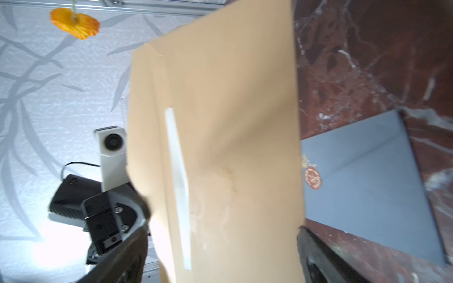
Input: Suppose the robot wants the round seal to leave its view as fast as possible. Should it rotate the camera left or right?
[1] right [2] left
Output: [2]
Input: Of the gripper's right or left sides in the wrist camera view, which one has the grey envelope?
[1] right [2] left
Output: [1]
